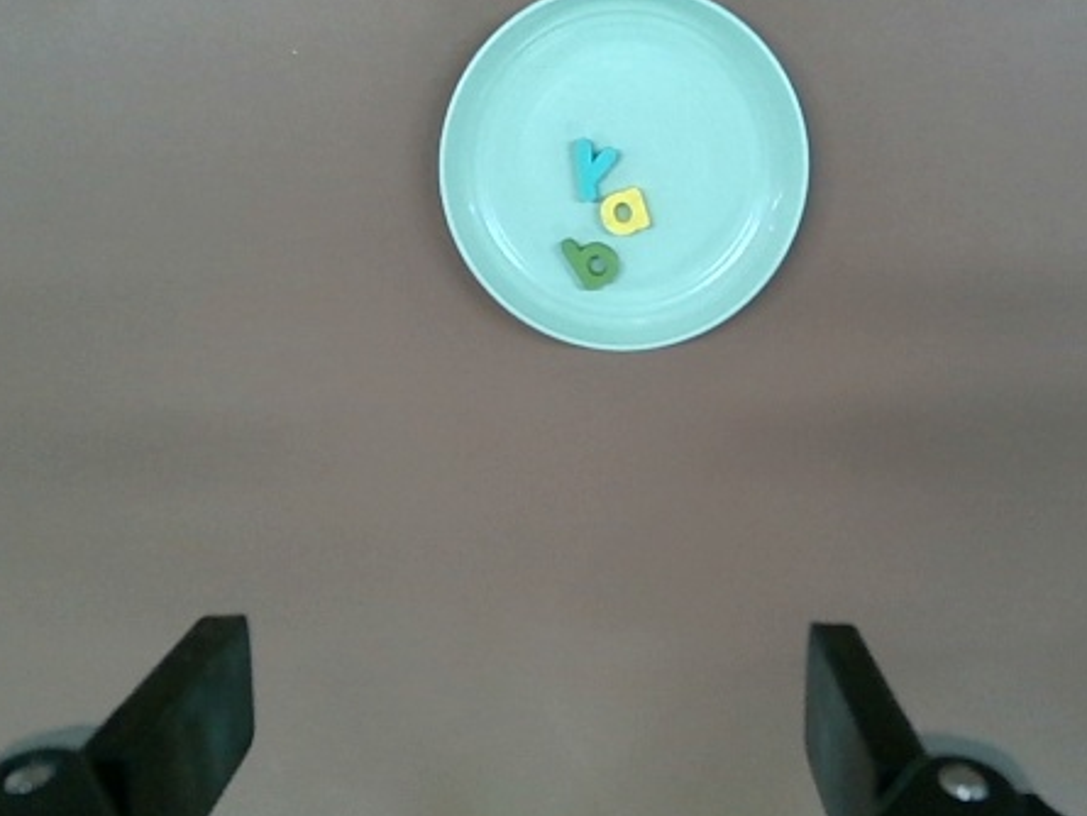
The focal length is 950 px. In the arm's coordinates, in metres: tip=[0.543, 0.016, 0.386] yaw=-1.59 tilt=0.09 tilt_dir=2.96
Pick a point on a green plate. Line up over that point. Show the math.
Green plate: pixel (638, 69)
Going straight down, the gripper lands at: (583, 267)
Error right in the image ≈ 0.031 m
Error up in the image ≈ 0.109 m
Image right, in the arm's axes = (cos(yaw), sin(yaw)) = (cos(-1.59), sin(-1.59)) = (-0.019, -1.000)
Image up, in the arm's axes = (-sin(yaw), cos(yaw)) = (1.000, -0.019)
Move = error right × image right + error up × image up = 0.031 × (-0.019, -1.000) + 0.109 × (1.000, -0.019) = (0.108, -0.033) m
New position = tip + move = (0.543, 0.016) + (0.108, -0.033) = (0.651, -0.017) m
Length of the move = √(0.108² + (-0.033)²) = 0.113 m
Lined up already (within 0.02 m)? 0.113 ≥ 0.02, so no
